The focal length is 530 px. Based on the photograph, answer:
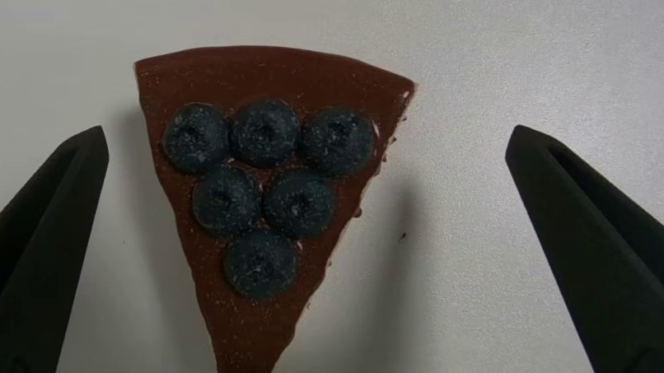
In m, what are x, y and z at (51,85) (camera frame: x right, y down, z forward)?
(-0.109, -0.039, 0.192)

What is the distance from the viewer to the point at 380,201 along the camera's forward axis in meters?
0.190

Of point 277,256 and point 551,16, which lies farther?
point 551,16

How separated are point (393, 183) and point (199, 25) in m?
0.092

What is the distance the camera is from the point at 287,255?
132 millimetres

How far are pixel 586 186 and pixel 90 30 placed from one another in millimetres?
176

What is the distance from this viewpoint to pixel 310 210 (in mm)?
133

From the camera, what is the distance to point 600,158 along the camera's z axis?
0.636 feet

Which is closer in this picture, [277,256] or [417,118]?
[277,256]

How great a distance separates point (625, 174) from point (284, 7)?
0.132 m

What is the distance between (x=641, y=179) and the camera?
0.637ft

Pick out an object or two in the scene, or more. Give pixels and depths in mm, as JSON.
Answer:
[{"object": "cake slice", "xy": [262, 209], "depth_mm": 136}]

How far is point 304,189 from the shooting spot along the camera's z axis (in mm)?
133

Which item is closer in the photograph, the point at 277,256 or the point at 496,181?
the point at 277,256

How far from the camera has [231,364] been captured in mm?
140

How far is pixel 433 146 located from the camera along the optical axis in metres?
0.192

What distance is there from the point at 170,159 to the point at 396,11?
0.348ft

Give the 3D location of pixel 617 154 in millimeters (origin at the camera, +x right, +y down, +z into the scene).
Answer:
(96, -11, 194)
